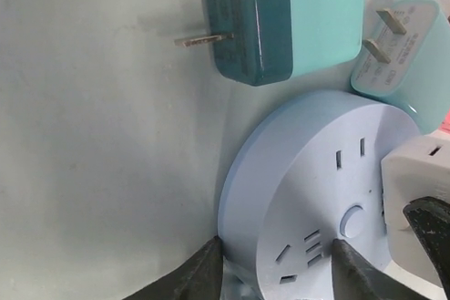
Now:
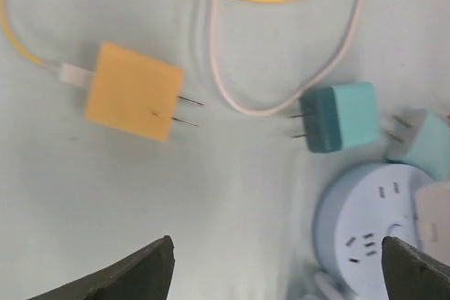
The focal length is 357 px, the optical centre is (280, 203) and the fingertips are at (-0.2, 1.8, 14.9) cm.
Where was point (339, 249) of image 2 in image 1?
[265, 273]
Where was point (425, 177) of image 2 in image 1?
[412, 127]
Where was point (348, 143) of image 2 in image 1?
[299, 67]
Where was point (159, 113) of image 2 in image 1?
out of view
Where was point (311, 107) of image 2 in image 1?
out of view
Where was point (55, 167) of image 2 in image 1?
out of view
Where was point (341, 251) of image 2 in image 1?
[268, 274]
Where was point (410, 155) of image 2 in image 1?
[396, 89]
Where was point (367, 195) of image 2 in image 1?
[318, 169]
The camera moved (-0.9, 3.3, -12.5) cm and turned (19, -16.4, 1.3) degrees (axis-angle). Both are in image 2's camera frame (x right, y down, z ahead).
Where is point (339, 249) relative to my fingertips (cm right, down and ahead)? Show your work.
Match in image 1: (265, 273)
Lens distortion: small
Corrected for the turn = (265, 273) rotated by (-19, 16.4, -1.3) degrees = (379, 415)
Disparity in y = 415 - 249 = 166 px
Pixels from centre = 415 - 203 = 212 px
Depth = (focal length * move down - pixels from centre * move ahead) / disparity = (357 * 3.3 - 212 * (-12.5)) / 166 = (1178.1 - (-2650)) / 166 = 3828.1 / 166 = 23.1 cm
Right of the camera = (x - centre x) * depth / focal length = (339 - 280) * 23.1 / 357 = 3.8 cm
Down from the camera = (y - centre y) * depth / focal length = (249 - 203) * 23.1 / 357 = 3.0 cm
From the fingertips = (right, down, depth) - fingertips = (3.8, 3.0, 23.1) - (-0.2, 1.8, 14.9) = (4.0, 1.2, 8.2) cm
Between the fingers? no
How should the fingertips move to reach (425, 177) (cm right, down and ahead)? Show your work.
Match in image 1: (412, 127)
Lens distortion: small
Corrected for the turn = (412, 127) rotated by (-19, 16.4, -1.3) degrees = (542, 240)
Disparity in x = 542 - 425 = 117 px
Pixels from centre = 542 - 280 = 262 px
Depth = (focal length * move right - pixels from centre * move ahead) / disparity = (357 * (-0.9) - 262 * (-12.5)) / 117 = (-321.3 - (-3275)) / 117 = 2953.7 / 117 = 25.2 cm
Right of the camera = (x - centre x) * depth / focal length = (425 - 280) * 25.2 / 357 = 10.2 cm
Down from the camera = (y - centre y) * depth / focal length = (177 - 203) * 25.2 / 357 = -1.8 cm
From the fingertips = (right, down, depth) - fingertips = (10.2, -1.8, 25.2) - (-0.2, 1.8, 14.9) = (10.4, -3.6, 10.3) cm
Between the fingers? no
